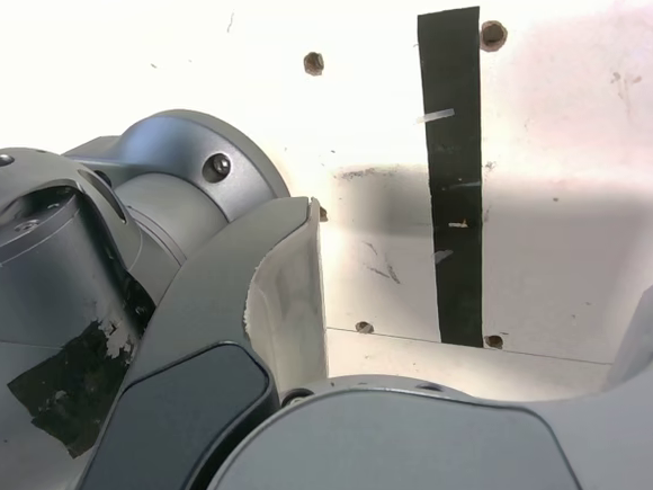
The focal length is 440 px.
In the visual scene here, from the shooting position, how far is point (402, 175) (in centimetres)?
18.5

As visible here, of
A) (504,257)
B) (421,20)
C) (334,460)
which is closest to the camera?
(334,460)

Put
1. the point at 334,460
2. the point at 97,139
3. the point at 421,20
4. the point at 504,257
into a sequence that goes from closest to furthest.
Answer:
the point at 334,460 → the point at 421,20 → the point at 504,257 → the point at 97,139

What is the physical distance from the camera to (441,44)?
153mm

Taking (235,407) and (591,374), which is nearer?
(235,407)

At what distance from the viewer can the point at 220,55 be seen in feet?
0.605

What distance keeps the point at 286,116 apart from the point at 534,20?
98 millimetres

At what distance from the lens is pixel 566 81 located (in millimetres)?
146

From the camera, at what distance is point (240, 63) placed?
18.3 cm

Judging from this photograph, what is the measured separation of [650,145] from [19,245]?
7.61 inches

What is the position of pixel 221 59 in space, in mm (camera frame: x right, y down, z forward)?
(-45, -79, 185)

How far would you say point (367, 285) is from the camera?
8.80 inches

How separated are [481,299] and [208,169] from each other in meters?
0.138

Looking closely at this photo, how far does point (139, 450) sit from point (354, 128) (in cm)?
14.8

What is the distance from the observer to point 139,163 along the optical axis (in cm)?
19.9

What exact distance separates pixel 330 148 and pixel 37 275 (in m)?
0.120

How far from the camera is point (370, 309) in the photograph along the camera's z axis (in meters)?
0.231

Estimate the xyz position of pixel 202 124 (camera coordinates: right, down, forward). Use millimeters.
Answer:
(-56, -54, 196)

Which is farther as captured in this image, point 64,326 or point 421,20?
point 421,20

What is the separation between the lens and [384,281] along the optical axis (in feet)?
0.716

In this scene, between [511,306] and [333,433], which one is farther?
[511,306]

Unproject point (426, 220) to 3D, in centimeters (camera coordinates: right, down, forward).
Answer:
(4.3, -1.1, 19.2)

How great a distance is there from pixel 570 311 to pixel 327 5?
0.524 feet
